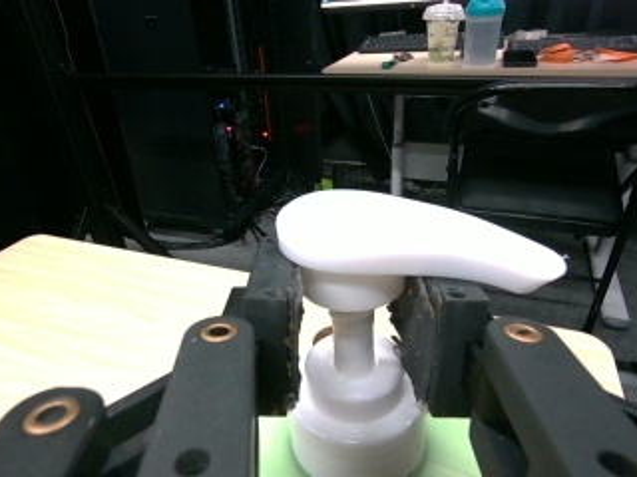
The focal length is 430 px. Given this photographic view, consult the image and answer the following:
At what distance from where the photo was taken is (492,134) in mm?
1047

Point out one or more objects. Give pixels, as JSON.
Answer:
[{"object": "black chair", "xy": [566, 150]}]

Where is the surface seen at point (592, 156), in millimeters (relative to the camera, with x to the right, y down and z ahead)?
(767, -232, 1221)

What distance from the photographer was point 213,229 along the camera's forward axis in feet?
5.929

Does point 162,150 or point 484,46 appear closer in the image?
point 484,46

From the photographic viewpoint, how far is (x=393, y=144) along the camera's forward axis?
5.286 feet

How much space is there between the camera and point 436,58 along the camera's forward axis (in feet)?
3.751

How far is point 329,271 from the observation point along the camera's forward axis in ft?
0.278

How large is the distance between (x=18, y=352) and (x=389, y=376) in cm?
49.5

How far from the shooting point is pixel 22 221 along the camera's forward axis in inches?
57.63

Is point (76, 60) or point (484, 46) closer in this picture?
point (484, 46)

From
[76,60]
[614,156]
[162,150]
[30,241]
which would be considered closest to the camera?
[30,241]

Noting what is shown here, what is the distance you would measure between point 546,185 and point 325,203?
48.23 inches

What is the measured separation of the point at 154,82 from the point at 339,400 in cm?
127.6

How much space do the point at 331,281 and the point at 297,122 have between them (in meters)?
1.847

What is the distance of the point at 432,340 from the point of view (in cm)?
8.0

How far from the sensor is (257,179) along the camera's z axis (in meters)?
2.042

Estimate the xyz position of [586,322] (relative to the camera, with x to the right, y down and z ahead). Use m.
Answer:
(0.767, 0.243, 1.249)
